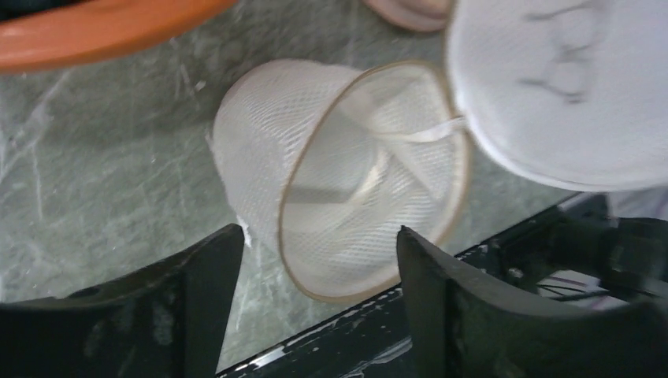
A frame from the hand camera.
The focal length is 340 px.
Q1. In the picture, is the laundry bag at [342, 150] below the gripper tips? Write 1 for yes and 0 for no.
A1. 0.

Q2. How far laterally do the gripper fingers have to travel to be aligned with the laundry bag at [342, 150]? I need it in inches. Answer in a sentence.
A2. The lateral move that lines the hand up with the laundry bag at [342, 150] is 0.5 inches to the right.

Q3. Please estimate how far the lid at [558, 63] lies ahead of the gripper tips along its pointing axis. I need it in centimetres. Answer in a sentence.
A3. The remaining forward travel before the fingers are even with the lid at [558, 63] is 9.0 centimetres.

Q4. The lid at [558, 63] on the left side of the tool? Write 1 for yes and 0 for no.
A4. 0

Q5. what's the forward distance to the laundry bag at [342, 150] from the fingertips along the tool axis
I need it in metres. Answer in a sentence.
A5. Depth-wise, along the approach, the laundry bag at [342, 150] lies in front of the fingers by 0.144 metres.

